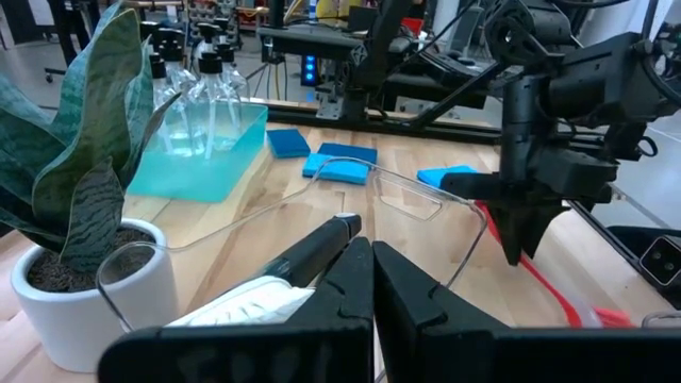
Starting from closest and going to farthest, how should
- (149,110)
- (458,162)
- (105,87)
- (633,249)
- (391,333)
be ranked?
1. (391,333)
2. (105,87)
3. (149,110)
4. (633,249)
5. (458,162)

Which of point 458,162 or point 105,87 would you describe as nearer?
point 105,87

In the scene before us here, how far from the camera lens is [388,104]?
1.006 meters

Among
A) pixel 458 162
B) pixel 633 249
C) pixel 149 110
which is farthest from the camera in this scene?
pixel 458 162

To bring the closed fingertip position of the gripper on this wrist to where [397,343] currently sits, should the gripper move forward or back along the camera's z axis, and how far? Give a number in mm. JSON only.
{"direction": "back", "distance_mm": 36}

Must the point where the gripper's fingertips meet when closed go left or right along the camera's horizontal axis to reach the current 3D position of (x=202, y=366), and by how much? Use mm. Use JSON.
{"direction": "left", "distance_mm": 25}

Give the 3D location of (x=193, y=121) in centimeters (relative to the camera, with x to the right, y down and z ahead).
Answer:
(-21.7, -10.5, 49.5)

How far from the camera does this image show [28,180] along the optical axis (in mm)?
207

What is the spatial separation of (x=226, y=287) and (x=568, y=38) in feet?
1.462

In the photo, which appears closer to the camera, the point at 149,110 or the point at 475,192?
the point at 149,110

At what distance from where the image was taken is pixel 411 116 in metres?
0.822

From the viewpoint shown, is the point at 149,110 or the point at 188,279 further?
the point at 188,279

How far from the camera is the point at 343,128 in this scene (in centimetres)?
75.8

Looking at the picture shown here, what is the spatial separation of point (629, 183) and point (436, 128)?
82.71 inches

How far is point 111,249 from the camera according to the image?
258mm

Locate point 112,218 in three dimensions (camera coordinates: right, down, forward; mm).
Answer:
(-160, 17, 236)

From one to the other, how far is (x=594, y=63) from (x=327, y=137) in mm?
478

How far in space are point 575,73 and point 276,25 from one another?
0.945 metres

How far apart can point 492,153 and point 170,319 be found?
0.640 metres

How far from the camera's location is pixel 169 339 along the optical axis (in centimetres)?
3.5

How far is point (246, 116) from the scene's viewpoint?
1.969 ft

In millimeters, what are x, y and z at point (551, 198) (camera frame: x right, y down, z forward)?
(227, 4, 372)

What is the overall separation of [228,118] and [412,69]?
2.151ft

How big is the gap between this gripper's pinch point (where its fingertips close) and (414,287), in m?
0.037

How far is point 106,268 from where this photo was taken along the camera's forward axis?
25.3 centimetres

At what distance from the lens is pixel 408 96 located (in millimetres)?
988

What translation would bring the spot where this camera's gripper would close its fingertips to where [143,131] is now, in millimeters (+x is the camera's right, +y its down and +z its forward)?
(-146, -62, 122)
